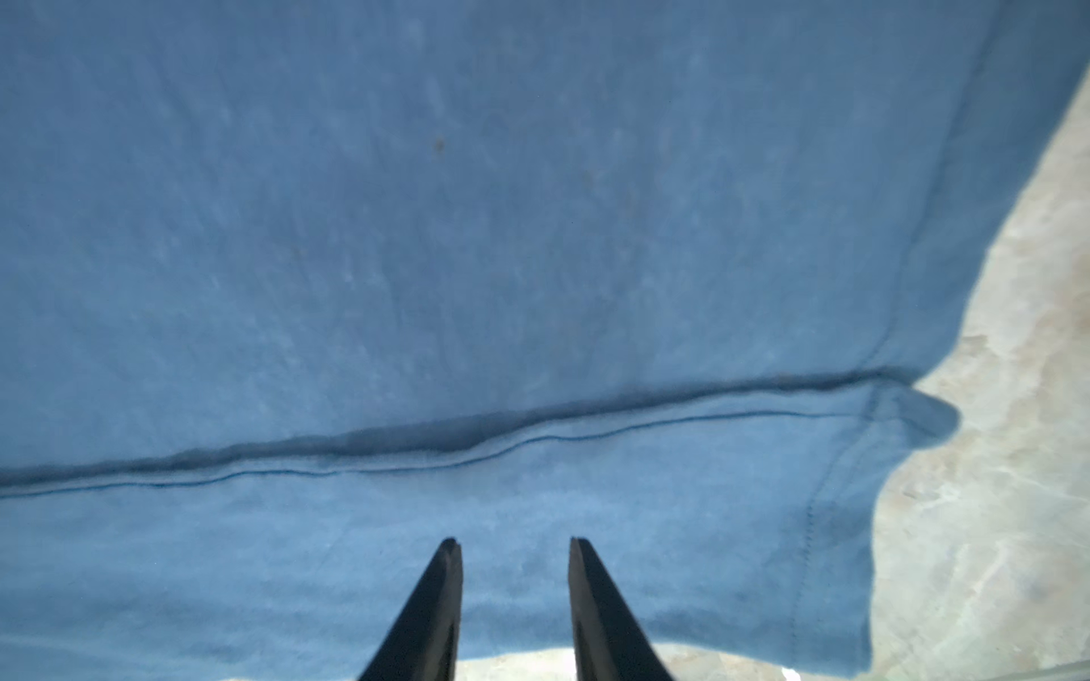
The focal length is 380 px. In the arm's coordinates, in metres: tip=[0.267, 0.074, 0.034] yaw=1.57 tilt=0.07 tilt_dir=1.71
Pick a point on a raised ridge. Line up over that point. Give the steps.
Raised ridge: pixel (519, 421)
Where the gripper would land: (520, 486)
Error right in the image ~ 0.000 m
Error up in the image ~ 0.022 m
Image right, in the arm's axes = (cos(yaw), sin(yaw)) = (cos(1.57), sin(1.57)) = (0.001, 1.000)
Image up, in the arm's axes = (-sin(yaw), cos(yaw)) = (-1.000, 0.001)
Move = error right * image right + error up * image up = 0.000 * (0.001, 1.000) + 0.022 * (-1.000, 0.001) = (-0.022, 0.000) m
New position = tip + move = (0.267, 0.074) + (-0.022, 0.000) = (0.245, 0.074) m
Length of the move = sqrt((-0.022)**2 + 0.000**2) = 0.022 m
Lined up to begin with (within 0.02 m)? 0.022 >= 0.02, so no
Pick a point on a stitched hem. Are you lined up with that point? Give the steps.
Stitched hem: pixel (809, 560)
Where the gripper would land: (520, 486)
Error right in the image ~ 0.103 m
Error up in the image ~ -0.036 m
Image right, in the arm's axes = (cos(yaw), sin(yaw)) = (cos(1.57), sin(1.57)) = (0.001, 1.000)
Image up, in the arm's axes = (-sin(yaw), cos(yaw)) = (-1.000, 0.001)
Move = error right * image right + error up * image up = 0.103 * (0.001, 1.000) + (-0.036) * (-1.000, 0.001) = (0.036, 0.103) m
New position = tip + move = (0.267, 0.074) + (0.036, 0.103) = (0.303, 0.177) m
Length of the move = sqrt(0.036**2 + 0.103**2) = 0.109 m
Lined up (within 0.02 m)? 0.109 >= 0.02, so no
